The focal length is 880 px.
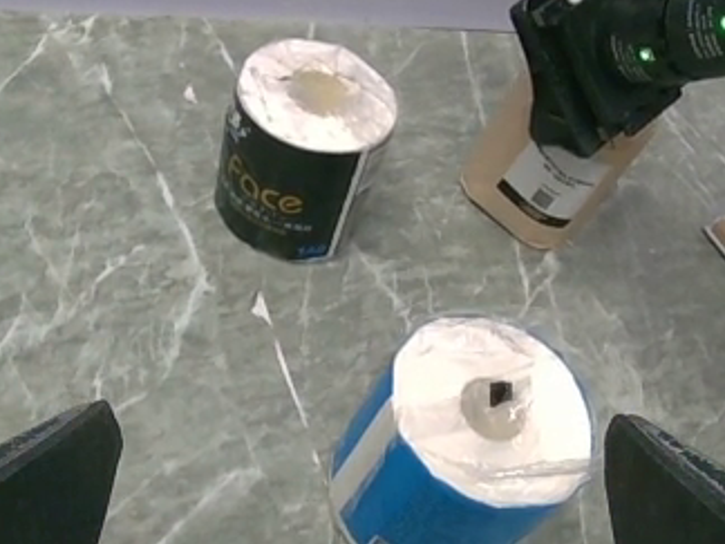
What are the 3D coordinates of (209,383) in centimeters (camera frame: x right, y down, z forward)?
(-8.8, 6.5, 50.6)

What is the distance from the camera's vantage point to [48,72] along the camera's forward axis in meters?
0.626

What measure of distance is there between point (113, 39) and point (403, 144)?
9.11 inches

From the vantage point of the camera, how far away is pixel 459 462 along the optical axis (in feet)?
1.295

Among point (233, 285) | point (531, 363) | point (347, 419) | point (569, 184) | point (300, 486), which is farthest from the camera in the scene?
point (569, 184)

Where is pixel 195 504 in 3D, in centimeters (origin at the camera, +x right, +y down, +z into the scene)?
(-8.8, 12.3, 45.7)

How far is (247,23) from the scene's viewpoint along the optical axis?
729 millimetres

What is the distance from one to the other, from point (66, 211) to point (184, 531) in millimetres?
223

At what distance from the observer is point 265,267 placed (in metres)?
0.573

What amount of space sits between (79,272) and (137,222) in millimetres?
55

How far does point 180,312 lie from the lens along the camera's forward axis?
1.744ft

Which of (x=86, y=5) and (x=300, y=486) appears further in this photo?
(x=86, y=5)

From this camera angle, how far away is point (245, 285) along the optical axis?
1.832 feet

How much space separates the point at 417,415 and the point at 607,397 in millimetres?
233

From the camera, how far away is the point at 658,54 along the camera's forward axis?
1.515 ft

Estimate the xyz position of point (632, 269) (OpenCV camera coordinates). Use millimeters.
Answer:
(211, -1, 679)

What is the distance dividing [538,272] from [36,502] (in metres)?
0.556

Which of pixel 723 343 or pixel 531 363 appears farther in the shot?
pixel 723 343

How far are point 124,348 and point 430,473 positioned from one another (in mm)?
209

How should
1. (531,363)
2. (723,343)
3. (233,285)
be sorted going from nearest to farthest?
1. (531,363)
2. (233,285)
3. (723,343)

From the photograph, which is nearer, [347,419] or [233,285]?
[347,419]

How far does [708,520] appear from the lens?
9.6 cm

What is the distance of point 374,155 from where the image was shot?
53.1 centimetres
